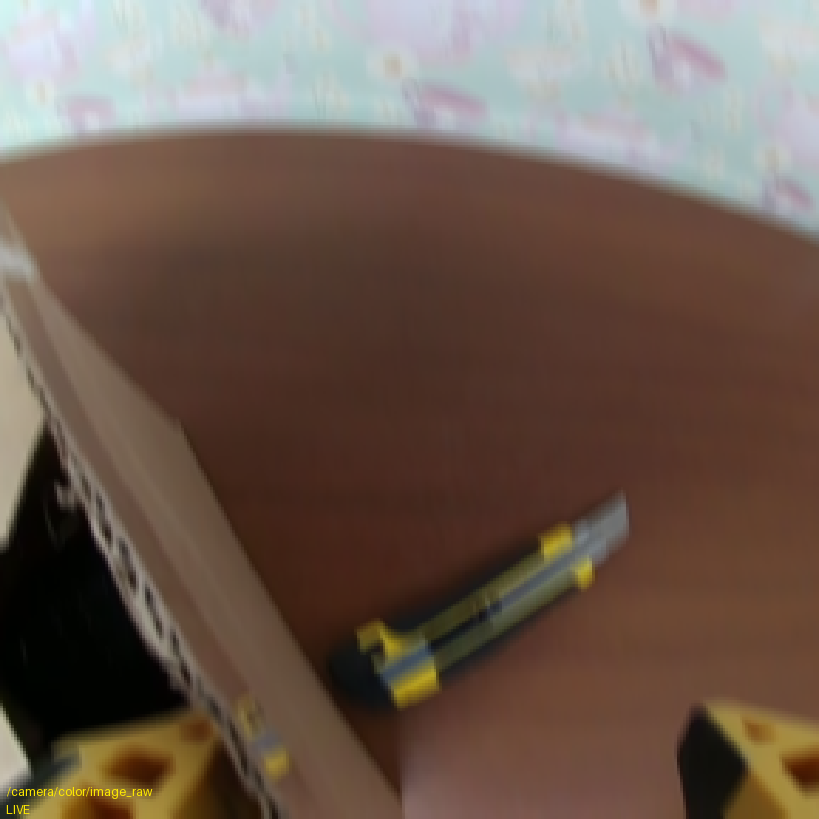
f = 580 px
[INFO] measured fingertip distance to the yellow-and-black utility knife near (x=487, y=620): 188 mm.
